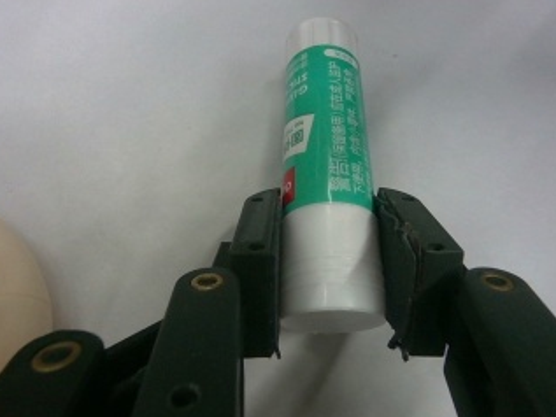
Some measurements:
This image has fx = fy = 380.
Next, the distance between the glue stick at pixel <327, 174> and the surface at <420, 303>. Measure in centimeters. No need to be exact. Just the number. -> 3
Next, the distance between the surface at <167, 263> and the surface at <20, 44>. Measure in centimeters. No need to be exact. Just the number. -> 13
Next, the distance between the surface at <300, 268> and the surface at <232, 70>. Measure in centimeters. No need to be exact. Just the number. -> 11
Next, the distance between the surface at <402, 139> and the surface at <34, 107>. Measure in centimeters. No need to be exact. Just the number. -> 14
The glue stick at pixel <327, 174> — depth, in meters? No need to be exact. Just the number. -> 0.08
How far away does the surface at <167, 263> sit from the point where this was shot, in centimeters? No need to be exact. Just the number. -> 12
